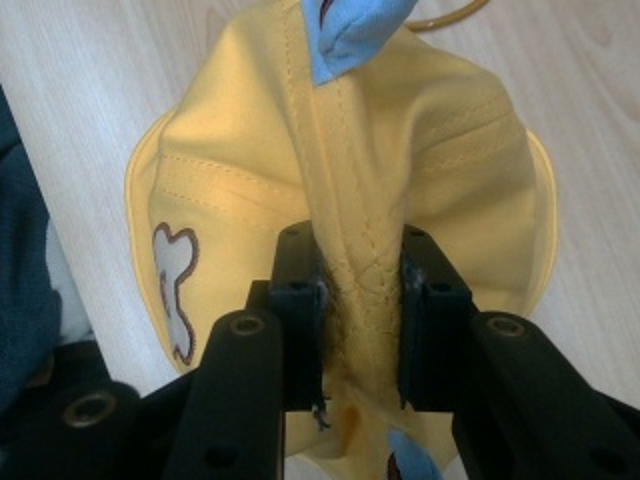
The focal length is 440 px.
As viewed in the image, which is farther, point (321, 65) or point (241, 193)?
point (241, 193)

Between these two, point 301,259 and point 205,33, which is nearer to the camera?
point 301,259

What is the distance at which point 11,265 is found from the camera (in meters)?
0.283

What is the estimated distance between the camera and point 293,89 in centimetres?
8.9

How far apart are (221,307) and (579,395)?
82mm

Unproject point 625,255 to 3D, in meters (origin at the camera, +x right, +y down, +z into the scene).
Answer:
(0.188, 0.009, 0.272)

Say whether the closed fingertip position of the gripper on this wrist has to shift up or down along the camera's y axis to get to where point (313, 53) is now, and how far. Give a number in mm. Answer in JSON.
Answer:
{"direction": "up", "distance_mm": 44}

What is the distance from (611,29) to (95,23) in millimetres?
312

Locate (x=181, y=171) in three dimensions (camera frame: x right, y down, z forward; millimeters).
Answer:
(-39, -20, 122)

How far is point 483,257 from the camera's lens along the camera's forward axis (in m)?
0.140

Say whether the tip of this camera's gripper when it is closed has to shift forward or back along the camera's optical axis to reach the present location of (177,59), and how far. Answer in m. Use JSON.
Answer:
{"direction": "forward", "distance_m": 0.137}

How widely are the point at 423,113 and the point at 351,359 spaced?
0.195 ft

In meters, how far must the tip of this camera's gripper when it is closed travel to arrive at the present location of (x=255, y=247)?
0.023

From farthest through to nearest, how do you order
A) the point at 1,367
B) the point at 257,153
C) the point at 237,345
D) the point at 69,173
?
the point at 1,367
the point at 69,173
the point at 257,153
the point at 237,345

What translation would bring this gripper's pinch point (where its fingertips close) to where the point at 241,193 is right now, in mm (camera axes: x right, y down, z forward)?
(-26, -19, 2)

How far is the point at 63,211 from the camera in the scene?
0.799 ft

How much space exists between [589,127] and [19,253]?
37.8 centimetres

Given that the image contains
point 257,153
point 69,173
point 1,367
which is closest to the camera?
point 257,153

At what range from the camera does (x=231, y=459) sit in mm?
48

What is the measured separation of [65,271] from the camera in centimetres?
28.9

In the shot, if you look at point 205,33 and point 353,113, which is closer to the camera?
point 353,113

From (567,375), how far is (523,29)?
27.1 centimetres

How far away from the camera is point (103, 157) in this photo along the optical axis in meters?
0.245

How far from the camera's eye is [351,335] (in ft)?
0.293

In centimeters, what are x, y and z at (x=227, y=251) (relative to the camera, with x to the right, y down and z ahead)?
(-2.5, 0.3, 11.4)

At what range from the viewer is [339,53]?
0.277 feet

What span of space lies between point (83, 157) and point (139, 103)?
45 mm
